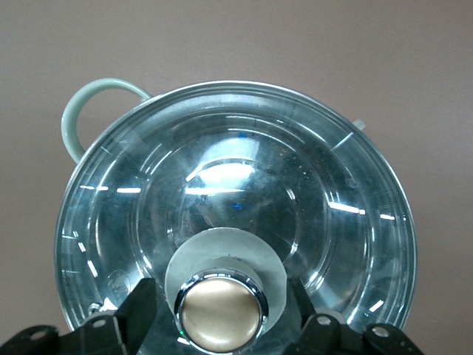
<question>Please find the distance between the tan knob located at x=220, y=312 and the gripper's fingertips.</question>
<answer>28 mm.</answer>
